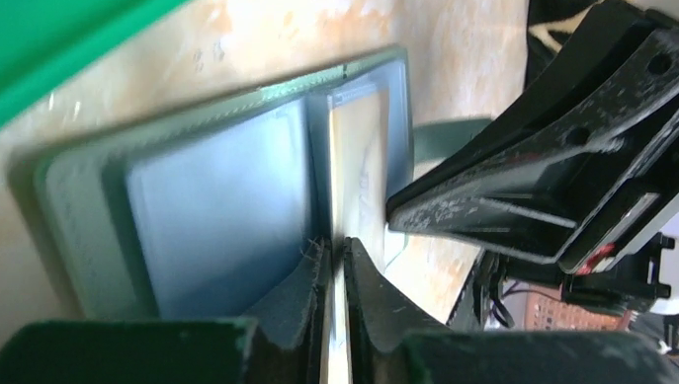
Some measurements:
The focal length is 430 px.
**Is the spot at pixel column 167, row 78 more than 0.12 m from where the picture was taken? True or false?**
False.

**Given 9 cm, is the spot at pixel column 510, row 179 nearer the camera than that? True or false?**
False.

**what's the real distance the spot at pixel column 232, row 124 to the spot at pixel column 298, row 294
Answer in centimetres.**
Just about 4.6 cm.

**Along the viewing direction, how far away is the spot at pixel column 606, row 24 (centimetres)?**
Roughly 16.1 cm from the viewpoint.

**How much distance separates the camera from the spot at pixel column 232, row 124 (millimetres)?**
Looks like 109 mm.

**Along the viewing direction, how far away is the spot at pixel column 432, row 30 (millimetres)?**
That's 225 mm.

